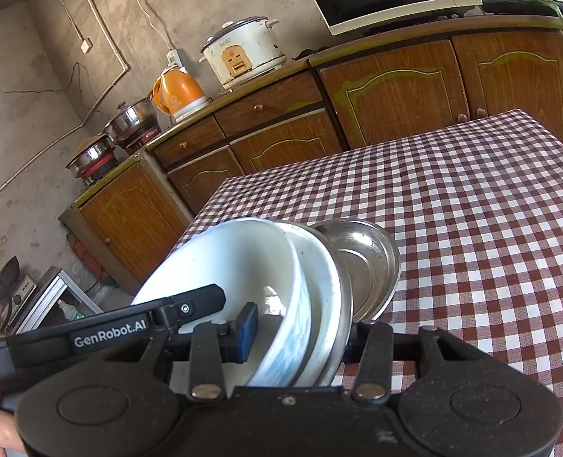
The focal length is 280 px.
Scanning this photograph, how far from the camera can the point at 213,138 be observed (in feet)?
3.02

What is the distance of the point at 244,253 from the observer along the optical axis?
0.518ft

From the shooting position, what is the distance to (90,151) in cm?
115.7

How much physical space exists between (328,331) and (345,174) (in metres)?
0.49

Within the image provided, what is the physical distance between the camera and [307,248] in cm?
13.0

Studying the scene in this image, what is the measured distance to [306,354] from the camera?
9.6cm

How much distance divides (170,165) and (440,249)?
1049mm

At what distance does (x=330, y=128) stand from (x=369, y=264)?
1.777 ft

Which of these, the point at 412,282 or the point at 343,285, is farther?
the point at 412,282

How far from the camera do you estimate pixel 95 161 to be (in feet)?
3.90

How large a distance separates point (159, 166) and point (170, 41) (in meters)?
0.72

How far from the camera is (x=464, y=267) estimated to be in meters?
0.27

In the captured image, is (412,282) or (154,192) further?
(154,192)

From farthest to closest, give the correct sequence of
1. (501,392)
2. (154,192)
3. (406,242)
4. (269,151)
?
(154,192) > (269,151) > (406,242) > (501,392)

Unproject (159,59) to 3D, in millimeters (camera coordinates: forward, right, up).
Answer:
(1232, -672, 935)

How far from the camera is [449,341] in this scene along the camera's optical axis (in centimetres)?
7.3

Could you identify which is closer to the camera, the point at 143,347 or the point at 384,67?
the point at 143,347

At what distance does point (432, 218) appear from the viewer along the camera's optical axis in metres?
0.35

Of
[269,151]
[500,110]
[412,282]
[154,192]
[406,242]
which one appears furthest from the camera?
[154,192]

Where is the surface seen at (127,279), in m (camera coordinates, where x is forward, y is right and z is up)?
(1.298, -0.807, -0.257)

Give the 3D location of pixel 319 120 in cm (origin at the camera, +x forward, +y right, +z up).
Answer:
(75.8, 10.7, 30.9)

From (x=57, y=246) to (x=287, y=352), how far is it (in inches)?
84.82

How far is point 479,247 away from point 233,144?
80.6 centimetres
